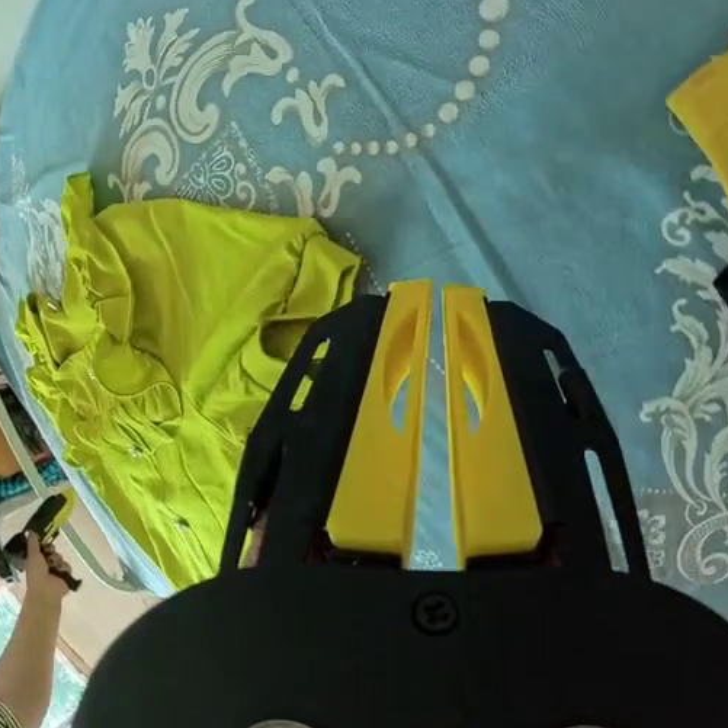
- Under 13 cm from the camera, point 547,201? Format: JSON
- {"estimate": false}
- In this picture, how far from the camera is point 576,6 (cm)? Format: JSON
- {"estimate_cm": 11.8}
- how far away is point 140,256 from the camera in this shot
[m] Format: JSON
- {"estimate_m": 0.320}
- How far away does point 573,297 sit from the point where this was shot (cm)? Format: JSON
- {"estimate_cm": 17.9}
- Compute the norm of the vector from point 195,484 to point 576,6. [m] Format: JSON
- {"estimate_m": 0.538}
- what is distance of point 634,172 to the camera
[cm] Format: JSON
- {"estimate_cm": 14.0}
